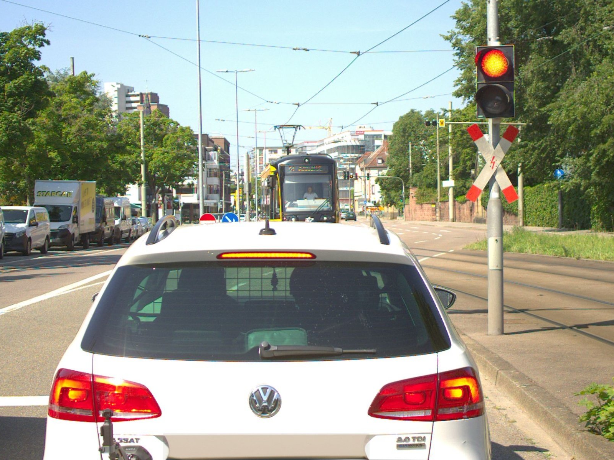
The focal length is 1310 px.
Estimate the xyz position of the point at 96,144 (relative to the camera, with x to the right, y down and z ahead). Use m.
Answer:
(-10.65, -4.30, 66.34)

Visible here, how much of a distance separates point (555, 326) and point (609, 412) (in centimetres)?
692

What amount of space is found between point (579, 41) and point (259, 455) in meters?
51.7

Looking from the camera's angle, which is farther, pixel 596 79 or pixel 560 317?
pixel 596 79

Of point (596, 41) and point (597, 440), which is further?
point (596, 41)

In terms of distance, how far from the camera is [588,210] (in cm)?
6525

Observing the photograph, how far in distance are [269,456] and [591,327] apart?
35.9 feet

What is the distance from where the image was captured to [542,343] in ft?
43.0

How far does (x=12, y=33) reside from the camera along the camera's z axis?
2221 inches

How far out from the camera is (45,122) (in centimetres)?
5501

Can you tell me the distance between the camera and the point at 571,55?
57.9m

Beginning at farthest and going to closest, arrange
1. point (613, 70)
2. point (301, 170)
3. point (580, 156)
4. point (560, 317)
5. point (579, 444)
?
point (580, 156)
point (613, 70)
point (301, 170)
point (560, 317)
point (579, 444)

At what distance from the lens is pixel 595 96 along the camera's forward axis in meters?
52.1

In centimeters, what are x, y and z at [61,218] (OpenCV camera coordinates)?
(-1012, -47, 5427)

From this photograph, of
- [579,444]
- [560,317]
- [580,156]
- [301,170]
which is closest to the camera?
[579,444]

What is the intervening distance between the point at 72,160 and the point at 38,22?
9.79 metres

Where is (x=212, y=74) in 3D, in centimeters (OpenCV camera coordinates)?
(-354, -574, 4889)

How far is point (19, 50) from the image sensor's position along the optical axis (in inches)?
2221

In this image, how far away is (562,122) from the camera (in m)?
55.5

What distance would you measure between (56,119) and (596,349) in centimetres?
5287

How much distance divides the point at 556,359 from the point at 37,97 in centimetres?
4728

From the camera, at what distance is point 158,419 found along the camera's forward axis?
456 centimetres

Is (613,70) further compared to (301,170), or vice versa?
(613,70)
